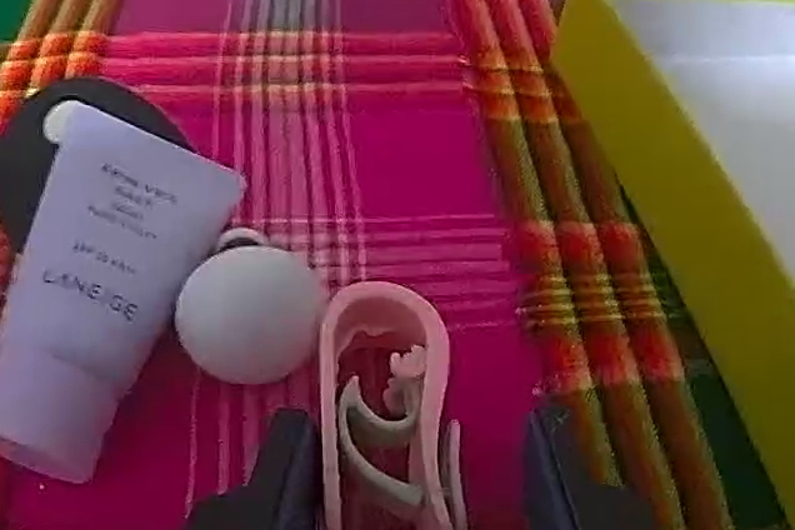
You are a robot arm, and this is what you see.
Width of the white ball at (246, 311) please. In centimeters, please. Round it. It's about 2 cm across.
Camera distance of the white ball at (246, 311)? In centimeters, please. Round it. Somewhere near 12 cm.
